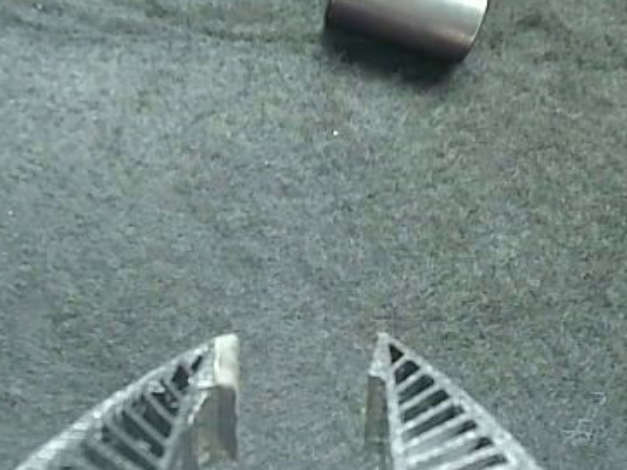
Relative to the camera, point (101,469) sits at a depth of 4 inches.
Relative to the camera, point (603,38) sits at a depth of 8 inches.
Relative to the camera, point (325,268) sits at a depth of 6 inches.
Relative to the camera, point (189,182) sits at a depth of 6 inches.
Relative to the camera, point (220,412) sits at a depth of 5 inches.
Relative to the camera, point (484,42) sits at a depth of 7 inches.
